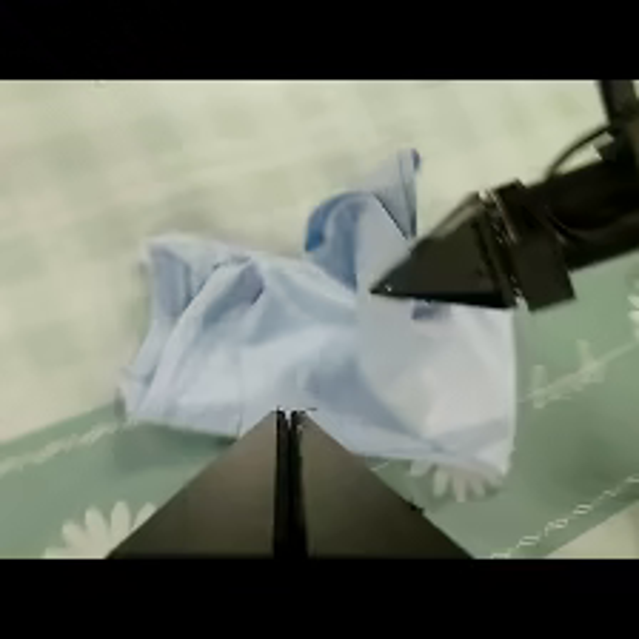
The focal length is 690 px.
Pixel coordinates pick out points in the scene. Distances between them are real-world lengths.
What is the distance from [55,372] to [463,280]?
1.013ft

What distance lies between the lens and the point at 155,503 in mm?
519

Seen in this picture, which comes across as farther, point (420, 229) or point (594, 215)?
point (420, 229)

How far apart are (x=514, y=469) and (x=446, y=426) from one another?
7.7 centimetres

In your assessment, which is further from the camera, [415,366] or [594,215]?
[415,366]

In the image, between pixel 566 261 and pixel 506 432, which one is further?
pixel 506 432

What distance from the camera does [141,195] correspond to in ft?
1.890

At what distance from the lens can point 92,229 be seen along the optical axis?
556mm

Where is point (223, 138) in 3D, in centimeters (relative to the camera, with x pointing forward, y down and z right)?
(61.5, -17.3, -6.6)

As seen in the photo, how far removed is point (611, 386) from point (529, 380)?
0.097 metres

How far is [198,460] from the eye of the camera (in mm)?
537

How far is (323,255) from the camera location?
61.0 centimetres

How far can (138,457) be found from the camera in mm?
524

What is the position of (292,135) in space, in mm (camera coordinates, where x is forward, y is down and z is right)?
(639, -182, -5)

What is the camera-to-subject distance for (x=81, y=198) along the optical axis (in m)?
0.559

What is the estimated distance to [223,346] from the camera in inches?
22.39

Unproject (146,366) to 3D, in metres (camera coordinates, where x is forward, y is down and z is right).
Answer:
(0.543, 0.028, -0.120)

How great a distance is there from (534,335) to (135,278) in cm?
38.5

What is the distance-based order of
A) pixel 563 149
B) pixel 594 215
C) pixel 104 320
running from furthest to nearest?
pixel 563 149
pixel 104 320
pixel 594 215

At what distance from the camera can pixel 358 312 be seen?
607mm

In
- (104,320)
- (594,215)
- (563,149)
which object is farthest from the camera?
(563,149)

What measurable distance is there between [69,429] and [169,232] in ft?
0.592

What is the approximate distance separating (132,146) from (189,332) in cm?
16.8
